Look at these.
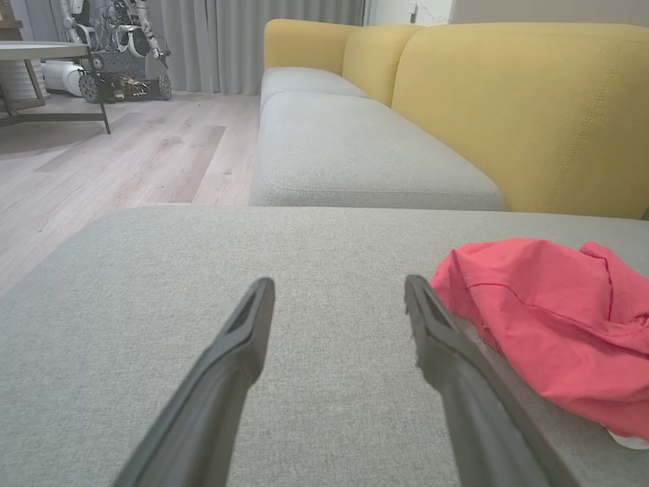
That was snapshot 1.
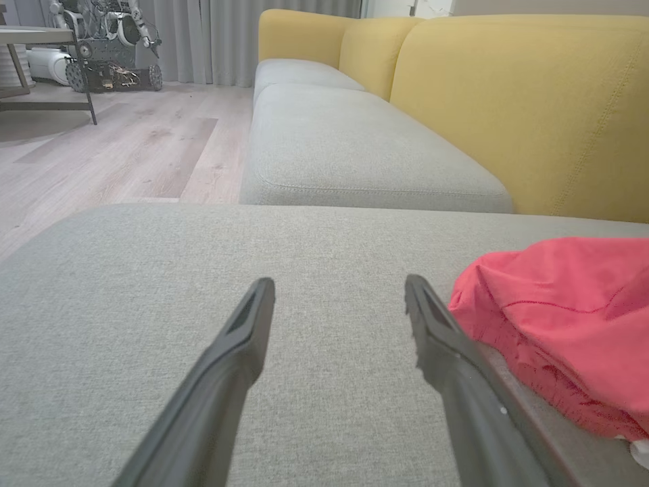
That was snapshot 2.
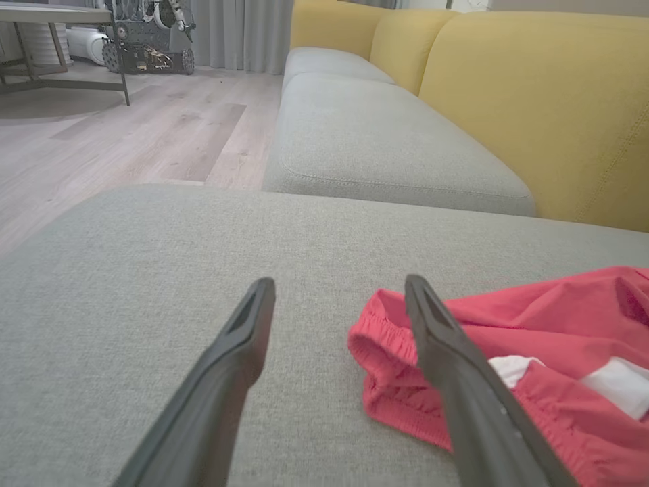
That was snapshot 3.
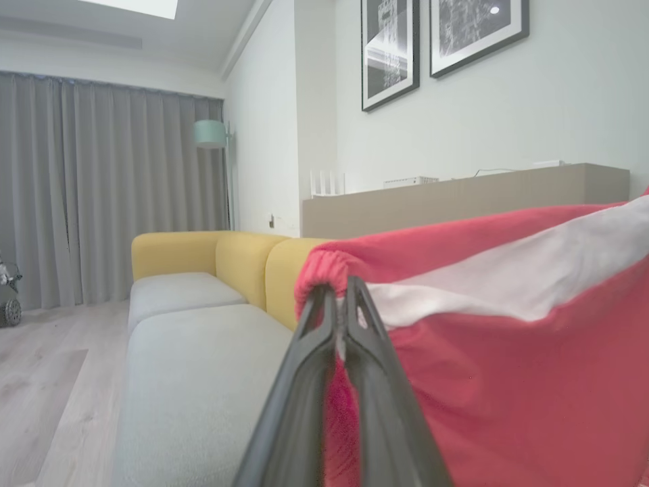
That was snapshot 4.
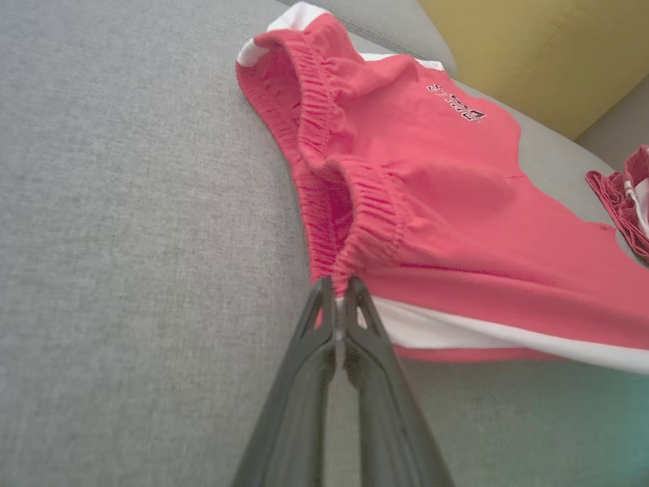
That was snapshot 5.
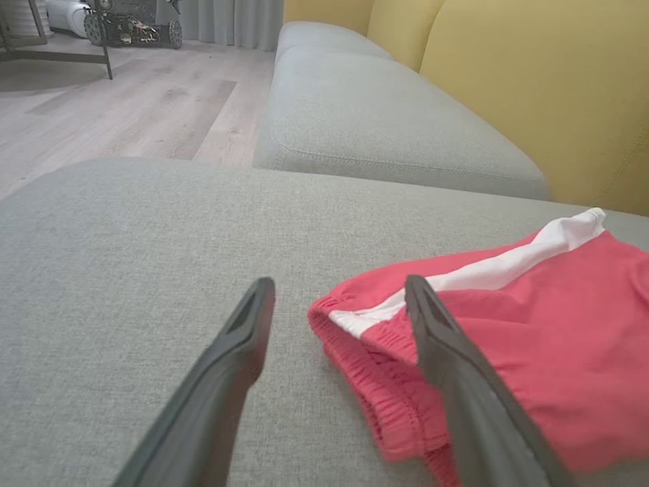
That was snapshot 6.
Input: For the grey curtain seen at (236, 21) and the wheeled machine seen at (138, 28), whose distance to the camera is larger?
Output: grey curtain
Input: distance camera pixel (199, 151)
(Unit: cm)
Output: 127.6
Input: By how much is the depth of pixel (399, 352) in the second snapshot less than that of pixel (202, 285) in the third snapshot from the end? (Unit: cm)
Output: 194.6
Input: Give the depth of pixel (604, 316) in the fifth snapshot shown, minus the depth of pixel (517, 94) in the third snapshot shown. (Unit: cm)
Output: -68.2
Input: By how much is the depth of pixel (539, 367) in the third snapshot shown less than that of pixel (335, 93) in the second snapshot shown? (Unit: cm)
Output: 114.5
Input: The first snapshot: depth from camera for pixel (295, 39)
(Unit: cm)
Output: 260.3
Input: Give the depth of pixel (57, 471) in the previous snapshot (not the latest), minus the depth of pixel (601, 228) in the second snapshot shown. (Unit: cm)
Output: -37.1
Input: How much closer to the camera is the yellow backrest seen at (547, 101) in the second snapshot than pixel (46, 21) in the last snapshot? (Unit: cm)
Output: 179.0
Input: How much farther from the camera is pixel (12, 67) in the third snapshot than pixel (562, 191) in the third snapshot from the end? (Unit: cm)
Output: 146.4
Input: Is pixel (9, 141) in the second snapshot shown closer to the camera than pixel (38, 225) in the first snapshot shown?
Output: no
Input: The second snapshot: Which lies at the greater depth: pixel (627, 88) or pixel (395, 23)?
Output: pixel (395, 23)
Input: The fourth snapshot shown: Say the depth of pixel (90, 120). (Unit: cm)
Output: 318.6
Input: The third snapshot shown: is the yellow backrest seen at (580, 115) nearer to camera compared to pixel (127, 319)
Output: no
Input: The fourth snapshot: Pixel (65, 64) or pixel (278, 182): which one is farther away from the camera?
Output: pixel (65, 64)
